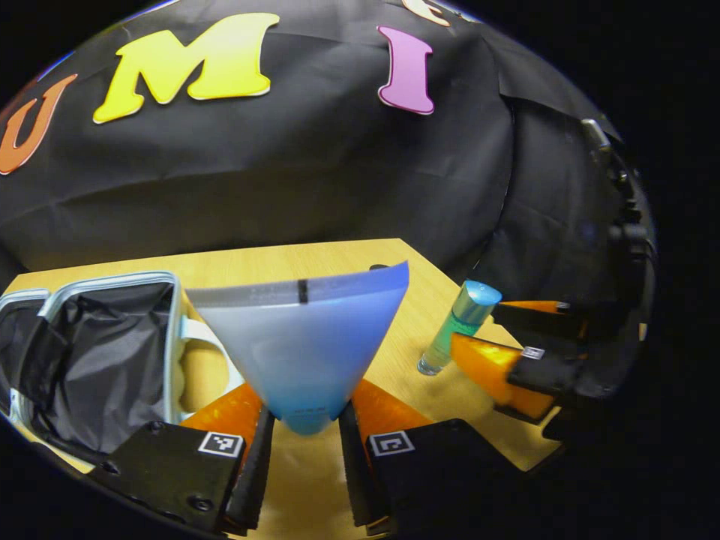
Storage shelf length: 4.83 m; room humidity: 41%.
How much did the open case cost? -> Can't tell from the photo.
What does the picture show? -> A gripper with orange and black fingers holds a pale blue tube over a wooden table, with an open case, a small bottle and colorful letters on a black backdrop.
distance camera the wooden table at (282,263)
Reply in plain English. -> Estimated at 0.421 meters.
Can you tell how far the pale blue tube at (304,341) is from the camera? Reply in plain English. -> That's 0.057 meters.
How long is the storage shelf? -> The storage shelf is 4.83 m long.
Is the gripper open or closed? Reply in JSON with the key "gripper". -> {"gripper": "closed"}
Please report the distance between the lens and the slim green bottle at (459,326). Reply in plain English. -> Somewhere near 0.219 meters.
